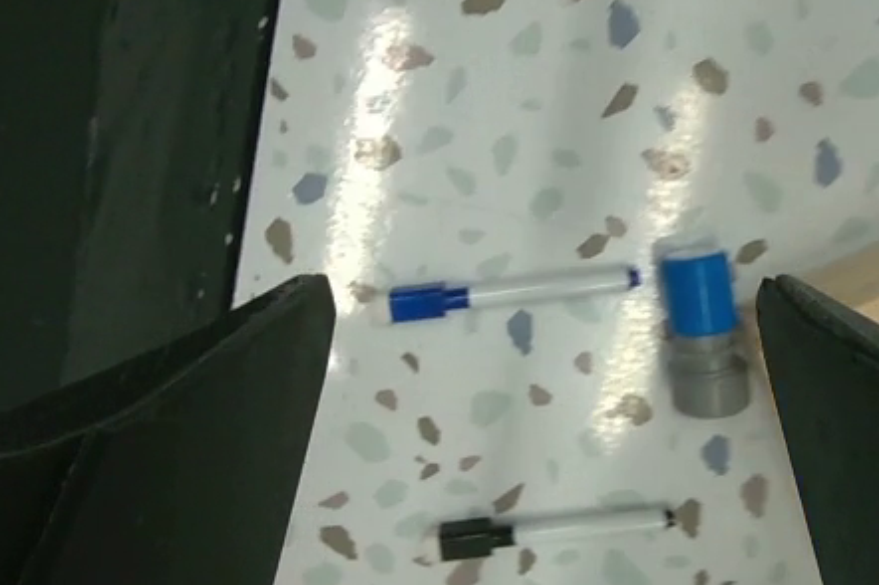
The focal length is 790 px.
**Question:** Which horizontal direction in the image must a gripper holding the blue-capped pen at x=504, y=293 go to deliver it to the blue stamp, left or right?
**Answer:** right

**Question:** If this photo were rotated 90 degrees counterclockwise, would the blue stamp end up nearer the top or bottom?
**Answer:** top

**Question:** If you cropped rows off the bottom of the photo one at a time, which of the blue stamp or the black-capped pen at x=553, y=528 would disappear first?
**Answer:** the black-capped pen

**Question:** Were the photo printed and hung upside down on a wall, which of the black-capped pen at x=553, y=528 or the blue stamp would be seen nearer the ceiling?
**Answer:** the black-capped pen

